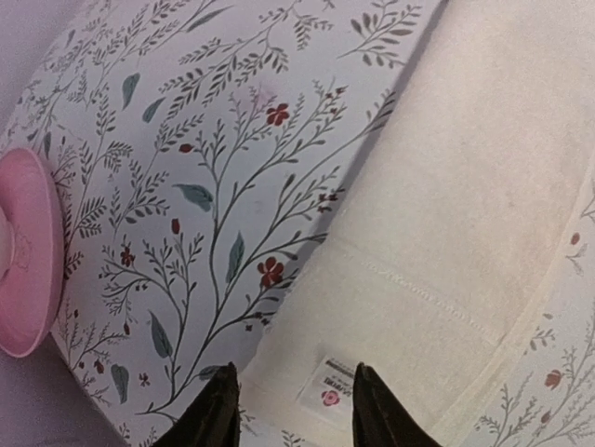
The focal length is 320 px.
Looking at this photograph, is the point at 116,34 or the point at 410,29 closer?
the point at 410,29

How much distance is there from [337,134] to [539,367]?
176 mm

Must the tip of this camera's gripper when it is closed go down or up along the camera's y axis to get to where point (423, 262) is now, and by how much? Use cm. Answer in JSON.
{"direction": "up", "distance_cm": 3.0}

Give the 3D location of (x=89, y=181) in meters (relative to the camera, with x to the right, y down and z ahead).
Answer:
(-0.164, -0.031, 0.216)

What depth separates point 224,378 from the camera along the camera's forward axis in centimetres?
8.1

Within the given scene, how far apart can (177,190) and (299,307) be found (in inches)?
4.14

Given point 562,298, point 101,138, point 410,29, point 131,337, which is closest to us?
point 562,298

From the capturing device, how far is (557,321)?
0.416 feet

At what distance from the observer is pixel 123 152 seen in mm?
209

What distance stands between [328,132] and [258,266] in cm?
8.3

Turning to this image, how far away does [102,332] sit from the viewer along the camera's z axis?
0.654 feet

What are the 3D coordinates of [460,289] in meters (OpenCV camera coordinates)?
(0.085, 0.036, 0.145)

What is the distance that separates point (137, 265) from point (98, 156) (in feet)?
0.32

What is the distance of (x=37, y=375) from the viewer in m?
0.23

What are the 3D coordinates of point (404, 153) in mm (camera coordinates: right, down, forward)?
(58, -35, 159)

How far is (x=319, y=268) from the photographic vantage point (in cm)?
16.4

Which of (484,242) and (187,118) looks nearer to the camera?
(484,242)

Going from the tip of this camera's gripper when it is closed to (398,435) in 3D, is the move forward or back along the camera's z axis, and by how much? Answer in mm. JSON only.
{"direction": "back", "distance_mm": 38}

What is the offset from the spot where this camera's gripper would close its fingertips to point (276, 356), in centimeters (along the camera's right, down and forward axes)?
(-1.1, 2.4, 7.2)

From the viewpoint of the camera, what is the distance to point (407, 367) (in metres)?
0.15

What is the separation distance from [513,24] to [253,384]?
28.0 centimetres

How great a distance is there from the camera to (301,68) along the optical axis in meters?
0.18

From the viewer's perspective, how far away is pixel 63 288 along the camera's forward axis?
21.5cm

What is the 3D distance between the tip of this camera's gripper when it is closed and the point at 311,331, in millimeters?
68

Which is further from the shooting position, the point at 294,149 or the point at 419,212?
the point at 294,149

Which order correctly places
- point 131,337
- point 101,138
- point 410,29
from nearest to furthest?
point 410,29 < point 131,337 < point 101,138

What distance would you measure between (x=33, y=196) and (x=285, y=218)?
24.8cm
